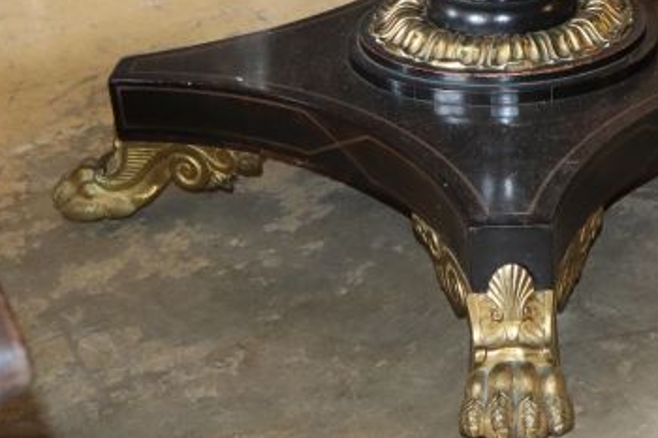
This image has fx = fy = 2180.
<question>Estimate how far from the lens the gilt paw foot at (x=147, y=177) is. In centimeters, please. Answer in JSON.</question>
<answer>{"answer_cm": 248.3}</answer>
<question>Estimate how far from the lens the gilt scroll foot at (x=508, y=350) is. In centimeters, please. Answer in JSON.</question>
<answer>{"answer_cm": 204.7}</answer>
